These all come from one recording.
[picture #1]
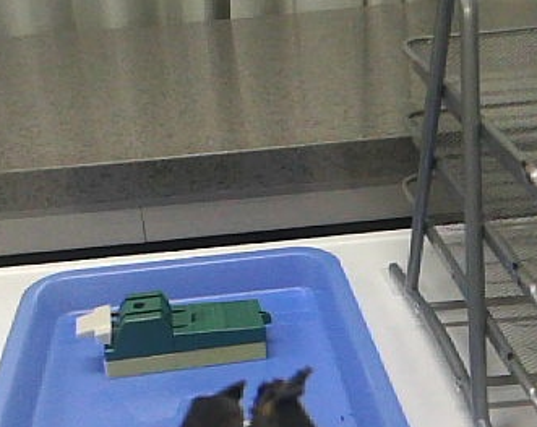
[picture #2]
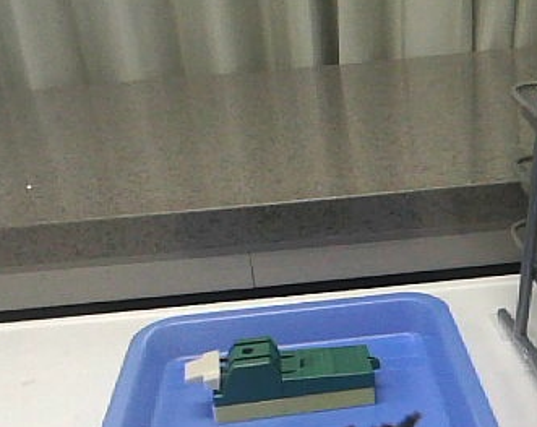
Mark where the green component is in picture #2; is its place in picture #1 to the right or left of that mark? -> Left
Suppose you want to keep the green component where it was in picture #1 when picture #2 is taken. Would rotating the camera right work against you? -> No
